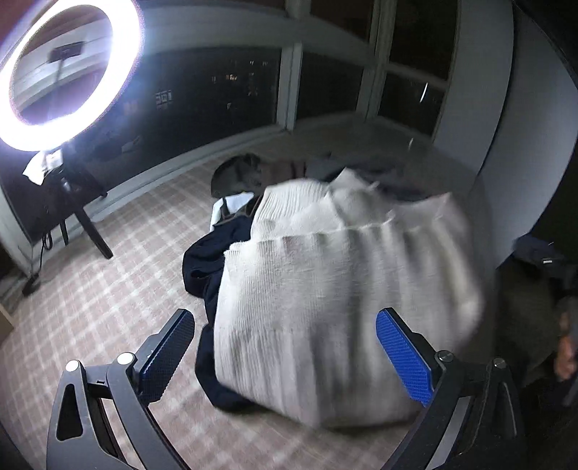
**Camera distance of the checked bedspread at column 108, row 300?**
7.4 inches

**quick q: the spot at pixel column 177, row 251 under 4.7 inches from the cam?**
No

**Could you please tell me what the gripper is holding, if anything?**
Nothing; it is open

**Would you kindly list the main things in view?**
There is a bed with a checked cover, a pile of light and dark fabric, a glowing ring light on a stand, and an open gripper.

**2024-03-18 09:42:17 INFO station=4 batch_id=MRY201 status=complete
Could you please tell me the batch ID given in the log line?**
MRY201

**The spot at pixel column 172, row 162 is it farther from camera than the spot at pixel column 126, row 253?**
Yes

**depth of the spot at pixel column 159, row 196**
12.5 inches

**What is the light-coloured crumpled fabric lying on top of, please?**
Dark fabric on a bed

